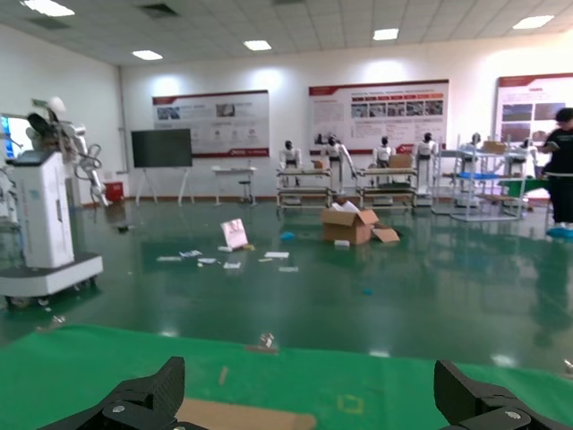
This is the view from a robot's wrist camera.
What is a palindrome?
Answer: A palindrome is a word or phrase that reads the same forwards and backwards, such as "level".
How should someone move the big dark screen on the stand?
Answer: Hold it steady by its frame or stand and move it slowly so it doesn't tip over.
How far is the spot at column 404, row 24 away from the dark display screen located at column 160, row 149? Answer in a sentence.
Answer: The spot at column 404, row 24 and the dark display screen located at column 160, row 149 are 5.98m apart.
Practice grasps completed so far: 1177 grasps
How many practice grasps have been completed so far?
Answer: 1177 grasps
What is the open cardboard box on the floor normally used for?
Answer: Packing and carrying things
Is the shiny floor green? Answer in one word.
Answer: Yes
